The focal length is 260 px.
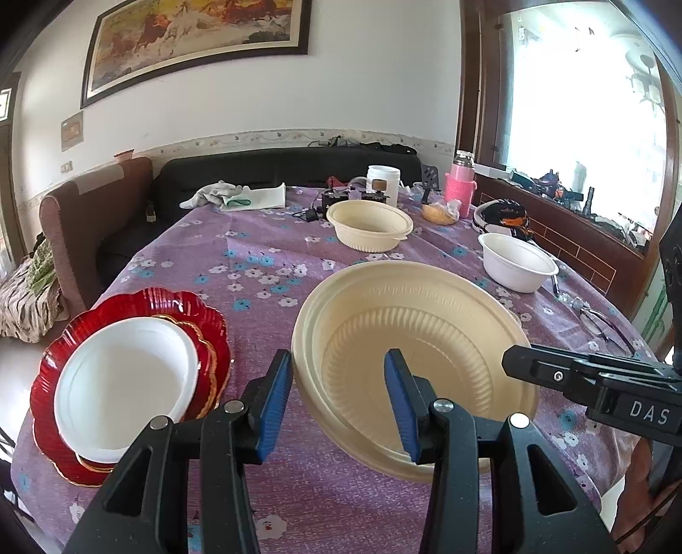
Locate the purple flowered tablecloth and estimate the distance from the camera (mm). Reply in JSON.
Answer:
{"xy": [264, 264], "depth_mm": 376}

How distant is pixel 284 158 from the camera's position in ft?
4.878

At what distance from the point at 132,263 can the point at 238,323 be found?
25.9 centimetres

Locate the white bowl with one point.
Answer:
(517, 262)

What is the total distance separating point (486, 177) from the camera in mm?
1253

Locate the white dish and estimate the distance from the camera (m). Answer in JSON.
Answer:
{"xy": [124, 375], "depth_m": 0.161}

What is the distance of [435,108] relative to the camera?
160.7 centimetres

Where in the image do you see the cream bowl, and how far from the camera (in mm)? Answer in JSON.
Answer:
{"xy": [426, 341], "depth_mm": 183}

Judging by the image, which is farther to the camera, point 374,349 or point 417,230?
point 417,230

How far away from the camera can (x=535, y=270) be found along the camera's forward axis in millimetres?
373

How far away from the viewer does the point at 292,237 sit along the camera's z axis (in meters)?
0.455

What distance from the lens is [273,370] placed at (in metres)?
0.101

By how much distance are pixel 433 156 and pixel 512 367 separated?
2.115 m

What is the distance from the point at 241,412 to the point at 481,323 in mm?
164

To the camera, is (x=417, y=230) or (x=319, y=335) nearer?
(x=319, y=335)

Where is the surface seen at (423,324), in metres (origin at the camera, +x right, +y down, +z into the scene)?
(0.062, 0.028, 0.186)

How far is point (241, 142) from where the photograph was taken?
1536 millimetres

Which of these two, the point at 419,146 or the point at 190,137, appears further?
the point at 419,146

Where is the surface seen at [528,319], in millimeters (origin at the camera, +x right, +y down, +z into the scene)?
(254, 43, 285)

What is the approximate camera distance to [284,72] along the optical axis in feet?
4.329

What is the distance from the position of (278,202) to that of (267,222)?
0.527 feet

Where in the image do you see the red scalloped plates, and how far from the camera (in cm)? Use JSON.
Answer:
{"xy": [204, 315], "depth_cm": 20.7}
